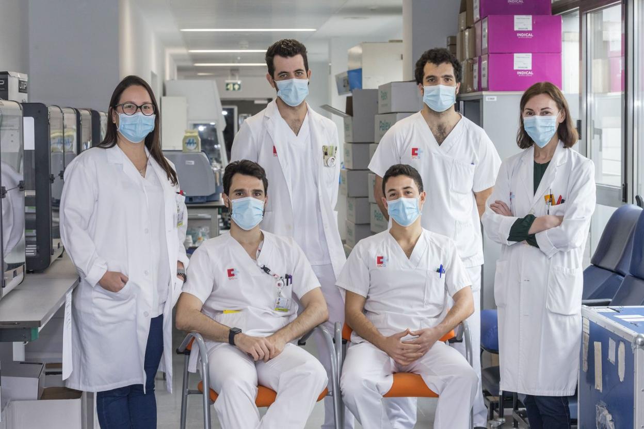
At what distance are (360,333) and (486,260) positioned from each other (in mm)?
1713

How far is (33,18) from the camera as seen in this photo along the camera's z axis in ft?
17.3

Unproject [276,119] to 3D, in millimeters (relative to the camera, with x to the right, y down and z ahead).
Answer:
(-197, -409, 3059)

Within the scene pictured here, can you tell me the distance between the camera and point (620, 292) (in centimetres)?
314

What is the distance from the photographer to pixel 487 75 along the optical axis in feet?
14.2

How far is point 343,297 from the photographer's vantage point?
310 cm

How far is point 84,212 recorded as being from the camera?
2518mm

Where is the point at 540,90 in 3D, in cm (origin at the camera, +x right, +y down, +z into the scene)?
(85, -48, 276)

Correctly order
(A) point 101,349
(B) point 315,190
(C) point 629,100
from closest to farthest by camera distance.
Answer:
(A) point 101,349
(B) point 315,190
(C) point 629,100

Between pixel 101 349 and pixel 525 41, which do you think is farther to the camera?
pixel 525 41

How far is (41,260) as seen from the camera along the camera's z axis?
2863mm

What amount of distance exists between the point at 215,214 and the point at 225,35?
18.5 feet

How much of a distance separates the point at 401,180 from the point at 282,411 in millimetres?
1030

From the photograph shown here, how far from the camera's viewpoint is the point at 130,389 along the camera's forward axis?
8.68ft

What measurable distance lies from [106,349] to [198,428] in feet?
3.59

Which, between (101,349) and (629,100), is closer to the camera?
(101,349)

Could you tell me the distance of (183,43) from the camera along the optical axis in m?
11.4

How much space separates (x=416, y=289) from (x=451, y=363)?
0.34 metres

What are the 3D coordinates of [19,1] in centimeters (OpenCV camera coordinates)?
(-214, -150, 501)

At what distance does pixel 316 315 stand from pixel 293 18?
6835 millimetres

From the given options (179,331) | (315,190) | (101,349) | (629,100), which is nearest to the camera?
(101,349)

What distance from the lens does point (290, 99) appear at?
301cm

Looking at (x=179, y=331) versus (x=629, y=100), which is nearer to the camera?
(x=629, y=100)
